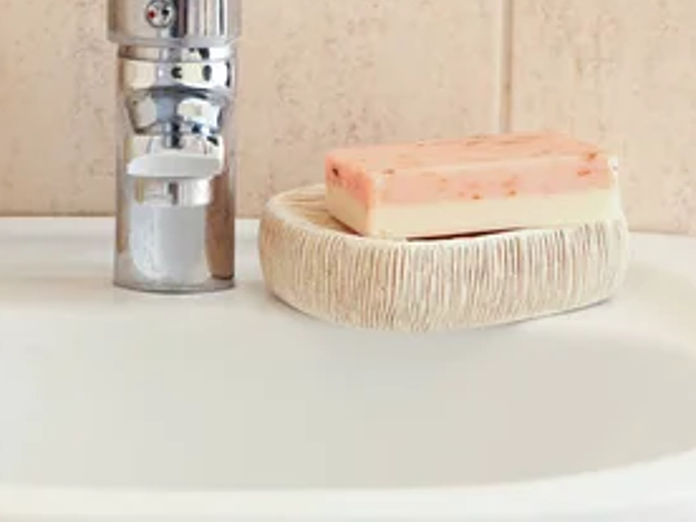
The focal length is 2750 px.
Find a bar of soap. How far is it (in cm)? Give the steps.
Pixel: (470, 185)
Edge pixels: (329, 190), (614, 180)
Size in the image = sqrt((614 - 329)^2 + (190 - 180)^2) = 285 px
Physical size ≈ 9.4 cm
Depth = focal length * physical size / size in the image = 2750 * 9.4 / 285 = 90.7 cm
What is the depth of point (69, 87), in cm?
102.4
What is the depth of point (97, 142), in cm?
102.7
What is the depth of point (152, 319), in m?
0.934
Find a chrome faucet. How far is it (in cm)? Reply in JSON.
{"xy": [172, 117], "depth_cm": 93.5}
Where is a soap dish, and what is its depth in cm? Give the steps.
Pixel: (432, 271)
Edge pixels: (261, 263), (624, 276)
Size in the image = sqrt((624 - 261)^2 + (276 - 263)^2) = 363 px
Physical size ≈ 12.0 cm
Depth = focal length * physical size / size in the image = 2750 * 12.0 / 363 = 90.9 cm
